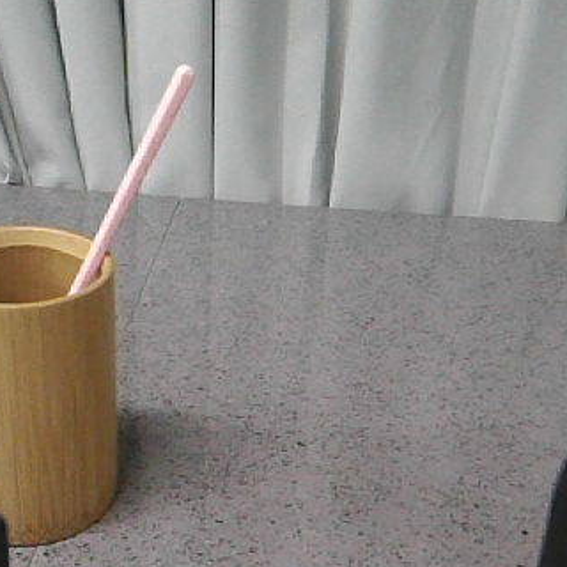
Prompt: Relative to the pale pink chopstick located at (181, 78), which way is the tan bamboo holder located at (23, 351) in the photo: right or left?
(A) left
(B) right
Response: (A)

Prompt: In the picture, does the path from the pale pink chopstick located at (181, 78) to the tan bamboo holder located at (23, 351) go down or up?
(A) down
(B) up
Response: (A)

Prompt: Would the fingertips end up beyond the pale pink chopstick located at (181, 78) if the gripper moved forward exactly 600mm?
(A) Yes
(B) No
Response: (A)

